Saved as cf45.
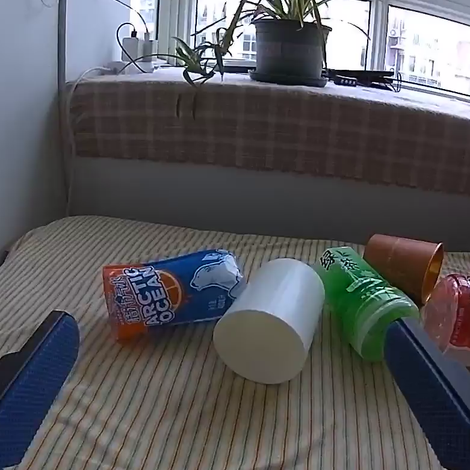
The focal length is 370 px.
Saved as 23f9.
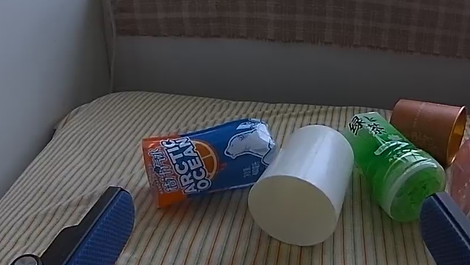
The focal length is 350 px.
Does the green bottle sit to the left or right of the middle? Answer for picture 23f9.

right

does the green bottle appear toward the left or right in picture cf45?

right

